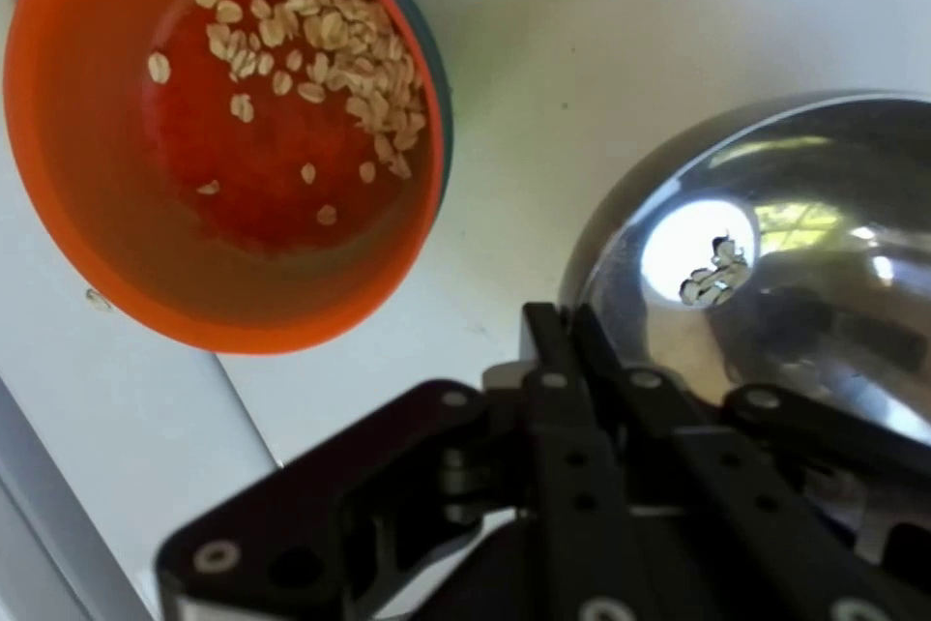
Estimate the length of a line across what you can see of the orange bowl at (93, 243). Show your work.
Physical span ≈ 11.9 cm
Opposite edges: (10, 140), (450, 140)
Apparent span = 450 - 10 = 440 px
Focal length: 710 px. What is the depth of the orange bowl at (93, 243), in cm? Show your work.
Distance from the camera = focal length · physical span / apparent span = 710 · 11.9 / 440 = 19.2 cm
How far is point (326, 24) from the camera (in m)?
0.20
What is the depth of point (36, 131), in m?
0.19
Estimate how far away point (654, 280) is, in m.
0.20
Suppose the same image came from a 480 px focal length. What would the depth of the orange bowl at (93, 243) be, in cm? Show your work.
Distance from the camera = focal length · physical span / apparent span = 480 · 11.9 / 440 = 13.0 cm
